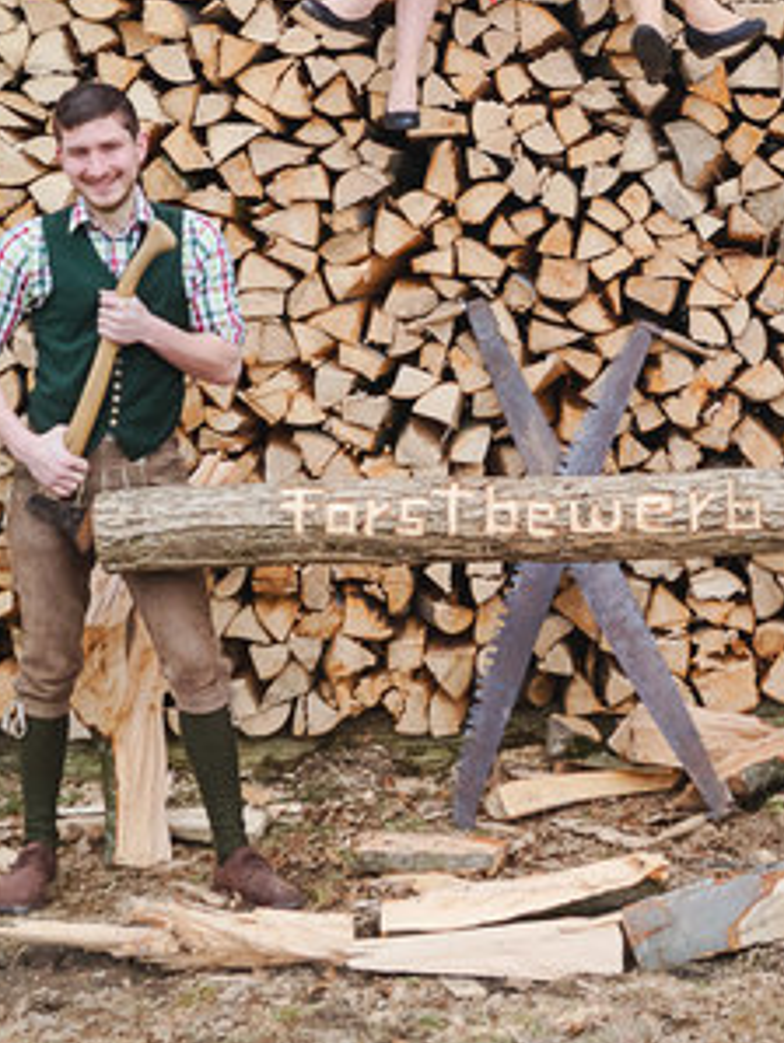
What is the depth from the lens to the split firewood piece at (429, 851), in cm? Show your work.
Edge pixels: (348, 851), (507, 855)
Real size across the line of sight ≈ 38.6 cm
Size in pixels = √((507 − 348)² + (855 − 851)²) = 159 px
Focal length ≈ 1760 px
Depth = focal length × real size ÷ size in pixels = 1760 × 38.6 ÷ 159 = 427.3 cm
